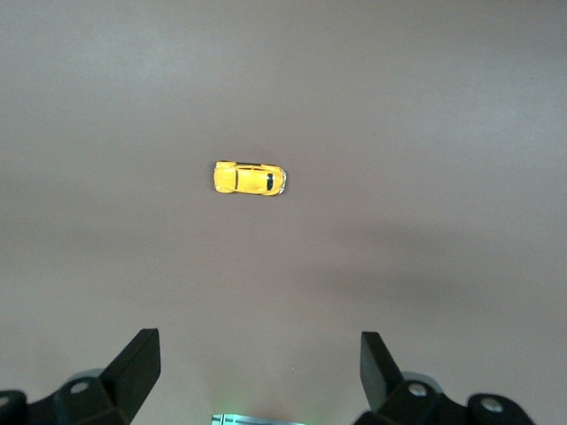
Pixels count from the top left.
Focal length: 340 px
1. Looking at this photo, what's the depth of the spot at pixel 387,199? In inches, please. Return JSON.
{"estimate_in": 21.6}
2. Looking at this photo, what's the depth of the spot at pixel 194,204? In inches, please. Return JSON.
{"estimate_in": 21.7}
3. Looking at this photo, what's the depth of the spot at pixel 548,312? In inches, please. Return JSON.
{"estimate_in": 23.6}
4. Looking at this photo, what's the depth of the spot at pixel 89,331? In inches, please. Return JSON.
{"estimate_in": 23.9}
